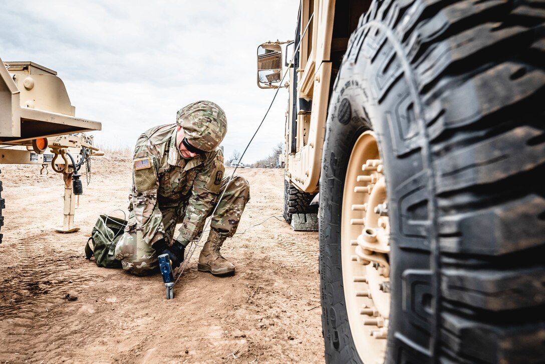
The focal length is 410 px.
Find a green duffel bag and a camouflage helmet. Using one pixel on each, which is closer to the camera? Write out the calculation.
Green duffel bag: pixel (105, 241), depth: about 252.2 cm
Camouflage helmet: pixel (203, 124), depth: about 224.0 cm
Depths: 224.0 < 252.2
Answer: camouflage helmet
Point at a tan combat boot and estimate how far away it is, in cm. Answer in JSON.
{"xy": [214, 257], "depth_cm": 242.5}
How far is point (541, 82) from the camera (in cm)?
75.8
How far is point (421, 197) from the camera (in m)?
0.812
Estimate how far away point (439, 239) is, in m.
0.785
